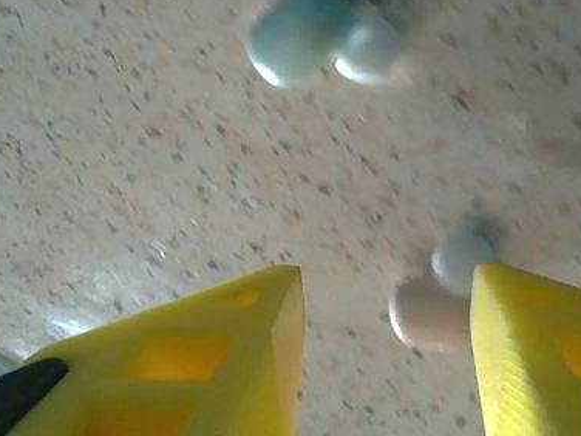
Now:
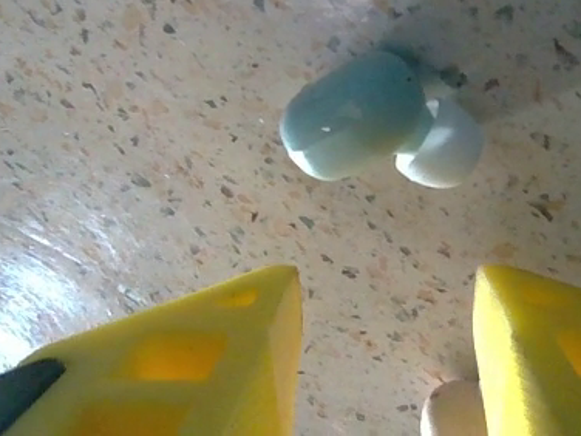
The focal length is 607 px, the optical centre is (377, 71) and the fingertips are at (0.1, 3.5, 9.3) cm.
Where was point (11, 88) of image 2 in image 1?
[49, 66]
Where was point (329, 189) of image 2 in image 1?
[298, 112]
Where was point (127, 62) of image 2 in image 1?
[136, 27]
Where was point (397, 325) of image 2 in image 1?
[368, 232]
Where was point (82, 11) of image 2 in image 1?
out of view
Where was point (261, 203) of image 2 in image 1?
[248, 135]
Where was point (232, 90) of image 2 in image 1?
[217, 36]
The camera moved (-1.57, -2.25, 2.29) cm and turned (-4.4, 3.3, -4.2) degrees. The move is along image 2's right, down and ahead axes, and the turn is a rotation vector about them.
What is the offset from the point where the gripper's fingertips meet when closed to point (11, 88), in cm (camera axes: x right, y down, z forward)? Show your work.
Same point in image 1: (49, 66)
Lens distortion: small
Corrected for the turn = (49, 66) rotated by (4.4, -3.3, 4.2) degrees = (4, -8)
Parallax in y = -8 - 88 = -96 px
Pixels from centre = -8 - 71 = -79 px
Depth = (focal length * move down - pixels from centre * move ahead) / parallax = (607 * (-2.25) - (-79) * 2.29) / (-96) = (-1365.75 - (-180.91)) / (-96) = -1184.84 / (-96) = 12.3 cm
Right of the camera = (x - centre x) * depth / focal length = (11 - 377) * 12.3 / 607 = -7.4 cm
Down from the camera = (y - centre y) * depth / focal length = (88 - 71) * 12.3 / 607 = 0.3 cm
From the fingertips = (right, down, depth) - fingertips = (-7.4, 0.3, 12.3) - (0.1, 3.5, 9.3) = (-7.5, -3.2, 3.0) cm
If I closed now, would that point be between the fingertips? no
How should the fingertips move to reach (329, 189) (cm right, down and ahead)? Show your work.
Same point in image 1: (298, 112)
Lens distortion: small
Corrected for the turn = (298, 112) rotated by (4.4, -3.3, 4.2) degrees = (261, 58)
Parallax in y = 58 - 189 = -131 px
Pixels from centre = 58 - 71 = -13 px
Depth = (focal length * move down - pixels from centre * move ahead) / parallax = (607 * (-2.25) - (-13) * 2.29) / (-131) = (-1365.75 - (-29.77)) / (-131) = -1335.98 / (-131) = 10.2 cm
Right of the camera = (x - centre x) * depth / focal length = (329 - 377) * 10.2 / 607 = -0.8 cm
Down from the camera = (y - centre y) * depth / focal length = (189 - 71) * 10.2 / 607 = 2.0 cm
From the fingertips = (right, down, depth) - fingertips = (-0.8, 2.0, 10.2) - (0.1, 3.5, 9.3) = (-0.9, -1.5, 0.9) cm
If I closed now, would that point be between the fingertips? maybe
